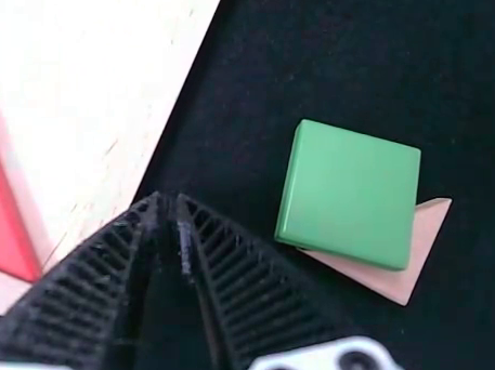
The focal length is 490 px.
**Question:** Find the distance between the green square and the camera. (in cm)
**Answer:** 13.3

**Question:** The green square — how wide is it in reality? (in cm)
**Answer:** 3.6

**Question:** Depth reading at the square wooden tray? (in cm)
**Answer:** 13.9

